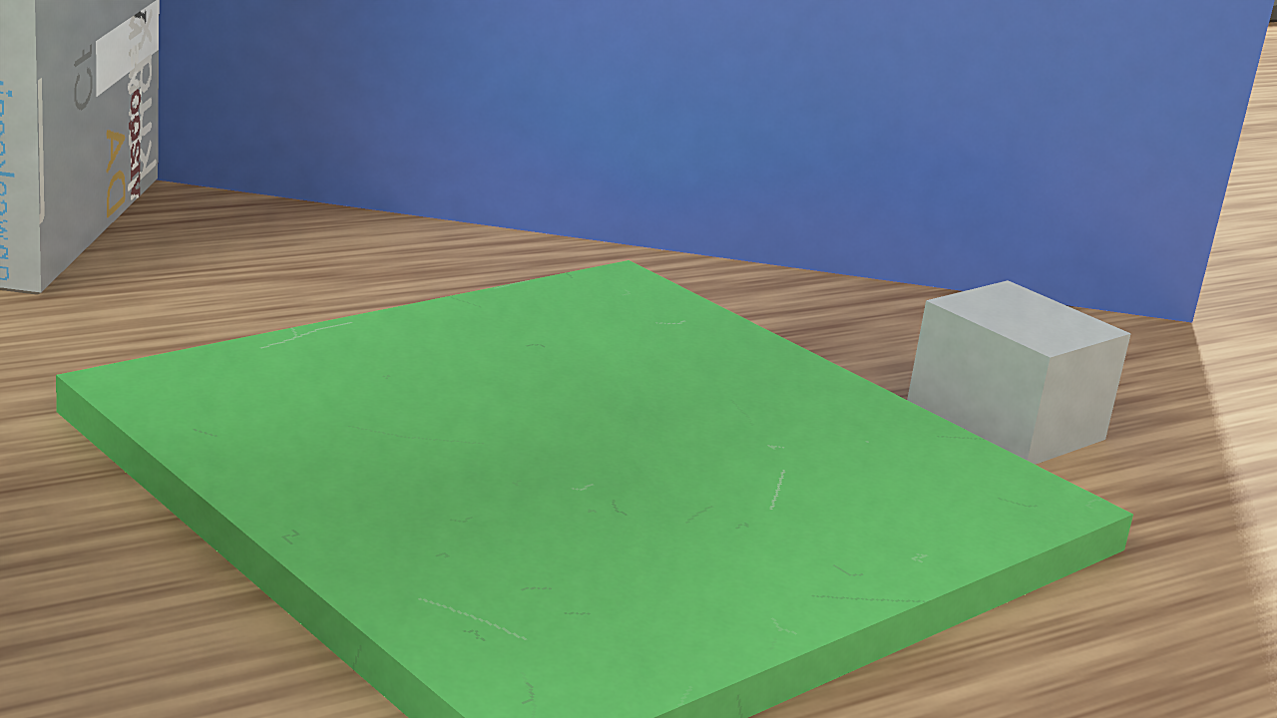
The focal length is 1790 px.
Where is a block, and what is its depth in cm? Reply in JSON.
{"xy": [1018, 369], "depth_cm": 26.3}
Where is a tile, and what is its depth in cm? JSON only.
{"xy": [584, 499], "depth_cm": 22.9}
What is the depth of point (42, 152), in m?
0.28
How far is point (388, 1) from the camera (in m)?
0.32
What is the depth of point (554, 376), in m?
0.26
